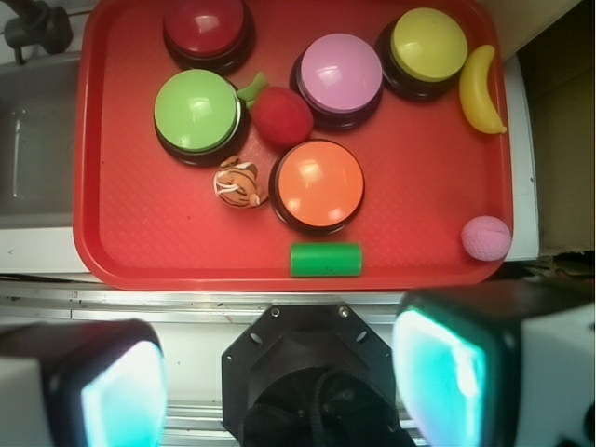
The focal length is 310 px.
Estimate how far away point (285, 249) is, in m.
0.287
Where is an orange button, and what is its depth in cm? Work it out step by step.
Pixel: (318, 182)
Opposite edges: (277, 183), (363, 183)
Apparent size = 363 − 277 = 86 px
Physical size ≈ 7.2 cm
Distance = focal length × physical size / apparent size = 310 × 7.2 / 86 = 26.0 cm
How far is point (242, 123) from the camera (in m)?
0.266
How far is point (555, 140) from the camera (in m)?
0.283
